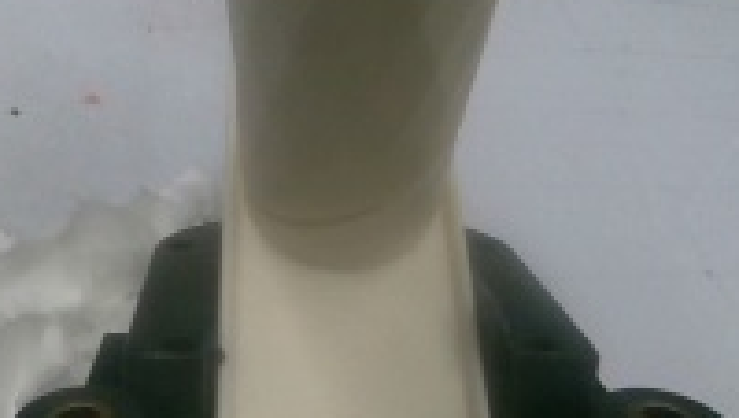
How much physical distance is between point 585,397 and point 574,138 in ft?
0.584

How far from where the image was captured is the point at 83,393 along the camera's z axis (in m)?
0.072

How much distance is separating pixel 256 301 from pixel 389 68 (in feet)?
0.096

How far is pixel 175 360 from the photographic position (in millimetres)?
76

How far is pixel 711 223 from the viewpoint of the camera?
243 millimetres

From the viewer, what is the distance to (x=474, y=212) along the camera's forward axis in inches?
8.54

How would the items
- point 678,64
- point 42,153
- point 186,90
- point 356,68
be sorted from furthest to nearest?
point 678,64 → point 186,90 → point 42,153 → point 356,68

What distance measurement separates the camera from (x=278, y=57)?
7.8cm

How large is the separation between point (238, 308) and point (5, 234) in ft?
0.340

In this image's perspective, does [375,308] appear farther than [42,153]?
No

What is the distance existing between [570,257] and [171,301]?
0.150m

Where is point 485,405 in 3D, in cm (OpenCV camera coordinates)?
(1.2, 2.0, 8.3)

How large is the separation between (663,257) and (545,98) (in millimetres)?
61

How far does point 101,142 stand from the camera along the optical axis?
19.3cm

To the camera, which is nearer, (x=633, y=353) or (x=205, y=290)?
(x=205, y=290)

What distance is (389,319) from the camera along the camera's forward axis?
0.291ft

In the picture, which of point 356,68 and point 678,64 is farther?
point 678,64

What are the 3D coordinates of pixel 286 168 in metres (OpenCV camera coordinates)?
(-0.009, -0.004, 0.089)

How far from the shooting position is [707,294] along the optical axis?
0.224m

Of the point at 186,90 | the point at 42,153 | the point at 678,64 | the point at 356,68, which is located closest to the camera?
the point at 356,68

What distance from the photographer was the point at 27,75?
7.86 inches

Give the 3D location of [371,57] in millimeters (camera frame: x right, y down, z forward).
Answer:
(0, -14, 76)
